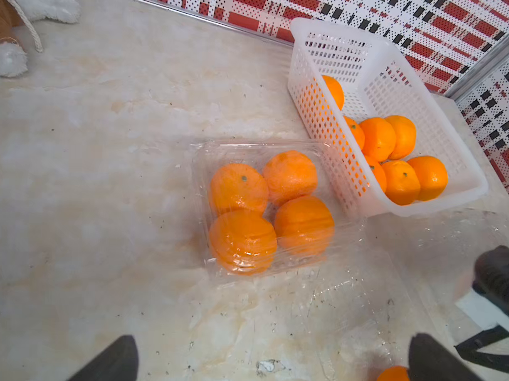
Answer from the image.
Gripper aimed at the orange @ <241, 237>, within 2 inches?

no

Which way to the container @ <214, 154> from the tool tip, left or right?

Left!

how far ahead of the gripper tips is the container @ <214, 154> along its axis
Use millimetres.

It's 314 millimetres.

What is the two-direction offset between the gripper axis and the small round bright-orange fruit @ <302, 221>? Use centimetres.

Move the gripper 3.7 centimetres to the right and 9.3 centimetres down.

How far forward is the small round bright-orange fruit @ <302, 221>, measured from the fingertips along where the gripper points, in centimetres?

About 22.2 centimetres, forward only.

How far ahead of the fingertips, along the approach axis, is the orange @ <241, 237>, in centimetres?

The orange @ <241, 237> is 16.2 centimetres ahead.

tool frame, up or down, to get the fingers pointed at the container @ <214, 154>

For pointing at the container @ <214, 154>, the required vertical shift in the gripper's own frame is down.

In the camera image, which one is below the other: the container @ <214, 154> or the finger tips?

In the camera image, the finger tips are below the container @ <214, 154>.

